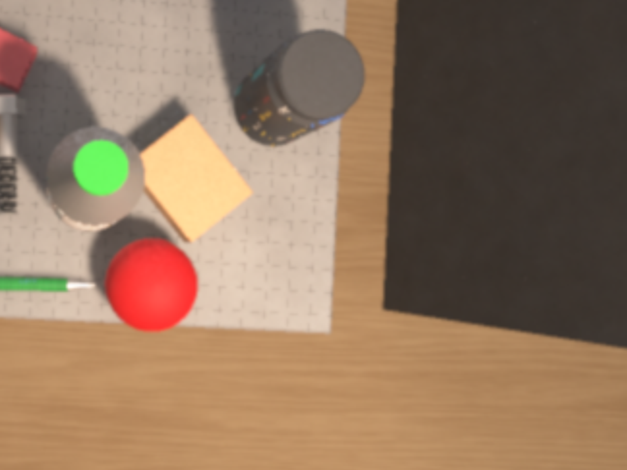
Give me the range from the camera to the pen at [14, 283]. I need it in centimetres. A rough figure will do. 60 cm
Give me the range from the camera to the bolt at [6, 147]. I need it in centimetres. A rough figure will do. 59 cm
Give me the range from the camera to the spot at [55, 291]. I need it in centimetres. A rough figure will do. 61 cm
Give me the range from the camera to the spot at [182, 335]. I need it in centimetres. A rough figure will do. 139 cm
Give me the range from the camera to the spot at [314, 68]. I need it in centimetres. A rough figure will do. 55 cm
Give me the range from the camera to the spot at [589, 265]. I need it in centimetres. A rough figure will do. 96 cm
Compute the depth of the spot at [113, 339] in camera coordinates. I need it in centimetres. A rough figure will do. 136 cm
